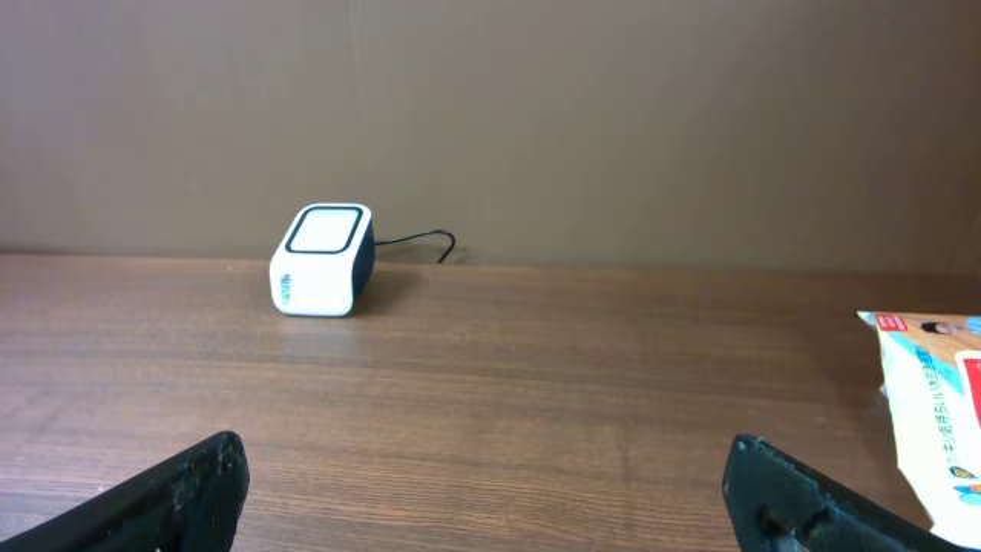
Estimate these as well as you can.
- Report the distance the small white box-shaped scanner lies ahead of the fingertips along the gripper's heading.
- 38.8 centimeters
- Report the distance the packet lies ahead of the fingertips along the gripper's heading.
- 23.9 centimeters
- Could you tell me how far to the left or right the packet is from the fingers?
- right 32.6 centimeters
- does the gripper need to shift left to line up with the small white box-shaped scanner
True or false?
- true
